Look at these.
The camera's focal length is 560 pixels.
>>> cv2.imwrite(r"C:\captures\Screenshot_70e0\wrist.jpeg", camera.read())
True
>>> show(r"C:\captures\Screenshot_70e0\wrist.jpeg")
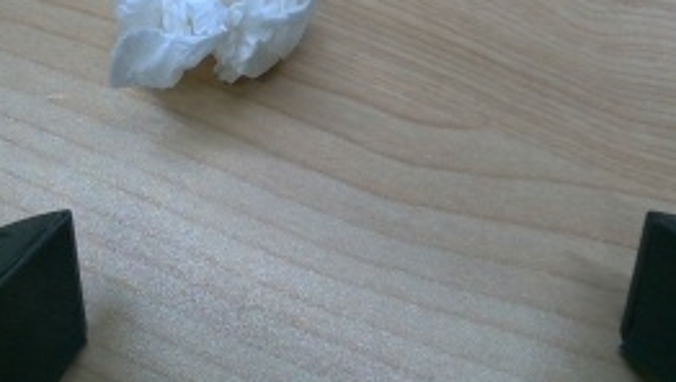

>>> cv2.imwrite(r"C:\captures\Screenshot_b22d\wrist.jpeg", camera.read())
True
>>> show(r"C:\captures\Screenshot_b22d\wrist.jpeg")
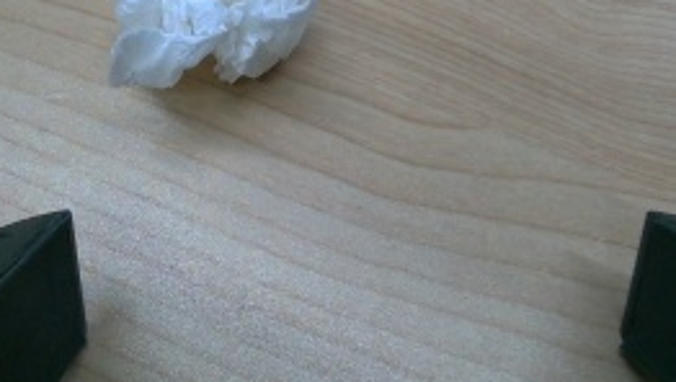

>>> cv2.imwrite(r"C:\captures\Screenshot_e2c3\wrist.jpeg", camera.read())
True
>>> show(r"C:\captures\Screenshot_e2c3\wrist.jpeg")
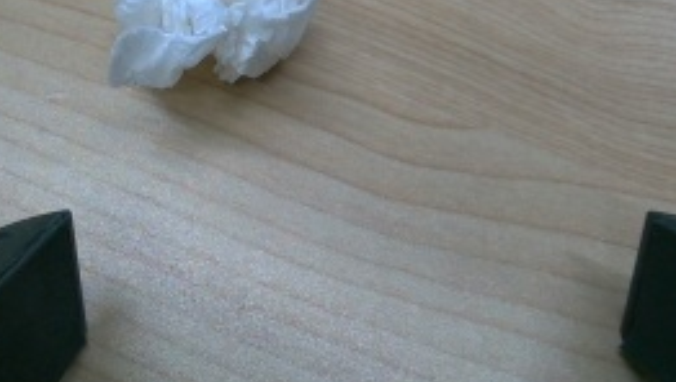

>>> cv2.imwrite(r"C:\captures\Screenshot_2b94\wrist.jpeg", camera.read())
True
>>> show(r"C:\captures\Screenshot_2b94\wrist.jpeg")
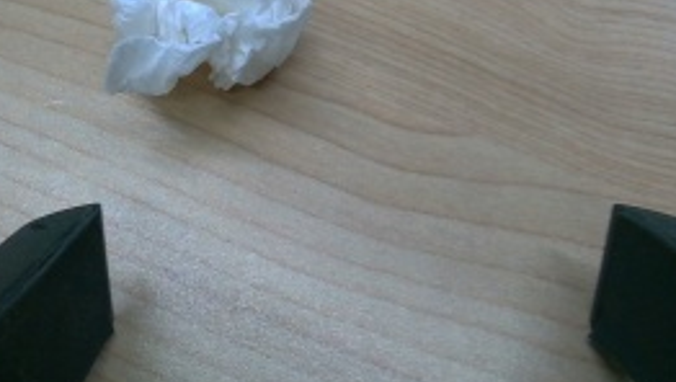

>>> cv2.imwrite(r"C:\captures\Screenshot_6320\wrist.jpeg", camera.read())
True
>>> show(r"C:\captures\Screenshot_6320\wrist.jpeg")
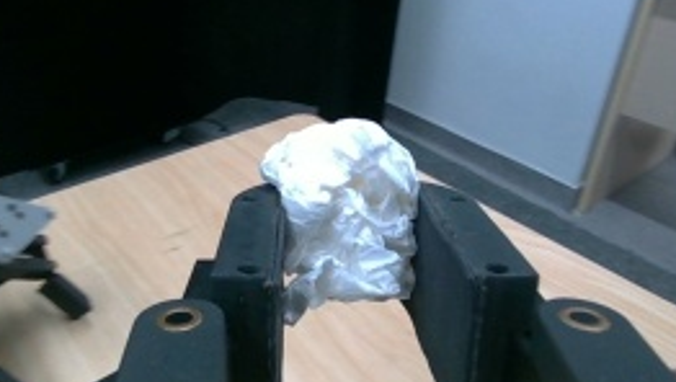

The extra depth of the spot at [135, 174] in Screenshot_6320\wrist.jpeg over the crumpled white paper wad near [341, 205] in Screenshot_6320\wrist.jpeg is 53.7 centimetres.
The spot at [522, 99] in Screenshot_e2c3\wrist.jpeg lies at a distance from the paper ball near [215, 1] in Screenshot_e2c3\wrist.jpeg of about 6.6 centimetres.
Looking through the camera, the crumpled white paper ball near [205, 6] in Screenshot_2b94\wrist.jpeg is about 10.3 centimetres away.
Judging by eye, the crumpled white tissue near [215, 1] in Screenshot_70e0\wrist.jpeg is 9.9 centimetres from the camera.
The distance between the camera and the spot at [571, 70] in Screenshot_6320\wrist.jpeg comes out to 153.4 centimetres.
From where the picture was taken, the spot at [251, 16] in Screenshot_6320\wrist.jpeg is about 171.1 centimetres away.
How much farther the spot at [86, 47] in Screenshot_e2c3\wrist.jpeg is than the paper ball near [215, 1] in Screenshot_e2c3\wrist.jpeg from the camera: 2.3 centimetres.
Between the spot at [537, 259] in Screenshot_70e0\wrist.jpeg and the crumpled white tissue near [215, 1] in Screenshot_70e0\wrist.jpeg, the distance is 7.5 centimetres.
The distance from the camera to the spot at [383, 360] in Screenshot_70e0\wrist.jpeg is 9.6 centimetres.
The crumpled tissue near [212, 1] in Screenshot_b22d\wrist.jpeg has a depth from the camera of 9.8 centimetres.
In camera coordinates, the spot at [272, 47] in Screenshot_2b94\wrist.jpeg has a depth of 10.8 centimetres.
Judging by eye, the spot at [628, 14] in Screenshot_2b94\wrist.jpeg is 13.7 centimetres from the camera.
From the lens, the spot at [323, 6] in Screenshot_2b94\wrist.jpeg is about 13.4 centimetres away.
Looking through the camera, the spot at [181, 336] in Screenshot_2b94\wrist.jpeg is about 9.8 centimetres away.
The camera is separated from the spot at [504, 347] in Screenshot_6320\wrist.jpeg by 7.8 centimetres.
